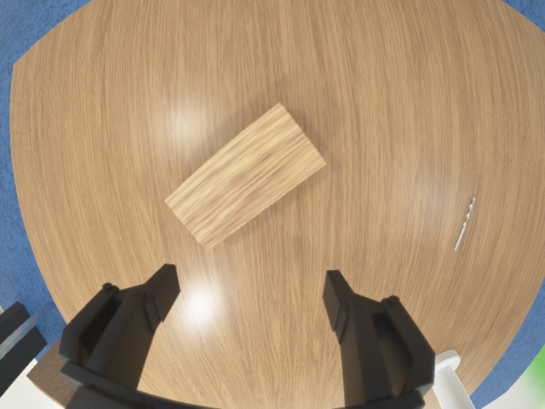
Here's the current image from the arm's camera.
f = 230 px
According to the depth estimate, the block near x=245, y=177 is 16 centimeters from the camera.
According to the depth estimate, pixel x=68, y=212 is 21 centimeters from the camera.
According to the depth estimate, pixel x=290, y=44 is 16 centimeters from the camera.
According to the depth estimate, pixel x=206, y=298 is 23 centimeters from the camera.
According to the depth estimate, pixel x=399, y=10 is 14 centimeters from the camera.
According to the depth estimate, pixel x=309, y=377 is 27 centimeters from the camera.
